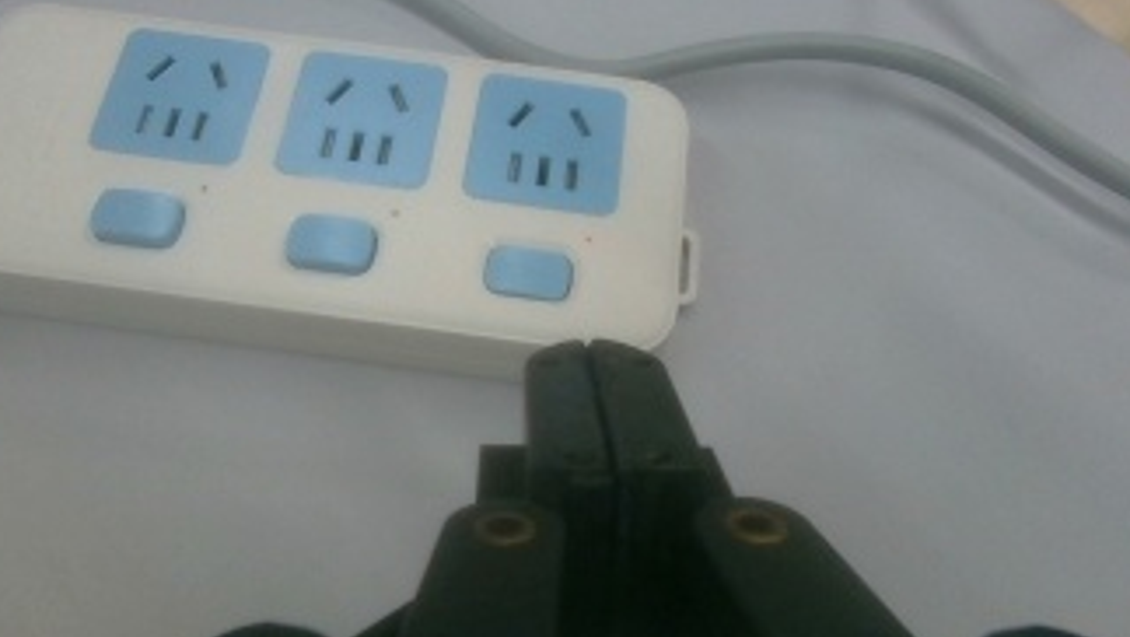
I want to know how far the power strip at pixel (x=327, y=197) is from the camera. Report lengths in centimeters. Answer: Looks like 16.7 cm.
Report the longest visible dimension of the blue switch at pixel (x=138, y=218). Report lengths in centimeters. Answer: 1.9 cm end to end.
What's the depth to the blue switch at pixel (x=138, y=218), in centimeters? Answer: Approximately 16.0 cm.
